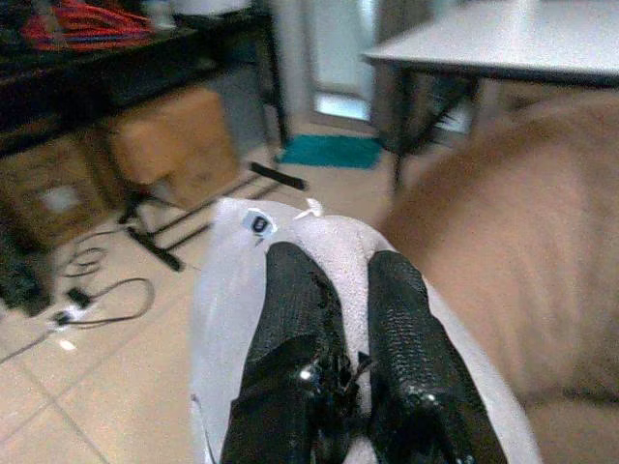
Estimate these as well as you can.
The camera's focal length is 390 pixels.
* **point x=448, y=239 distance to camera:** 40.6 cm
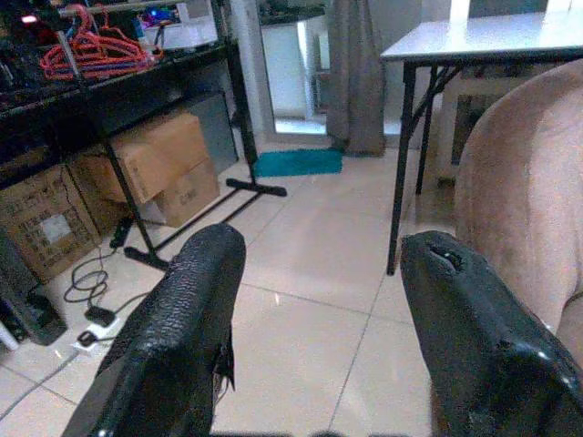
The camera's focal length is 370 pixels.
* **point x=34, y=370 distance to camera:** 106.5 cm
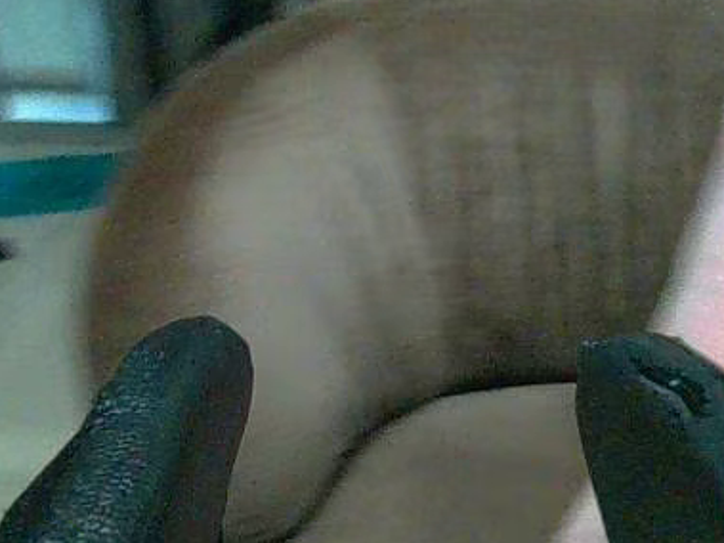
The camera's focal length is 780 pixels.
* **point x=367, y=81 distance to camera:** 65.8 cm
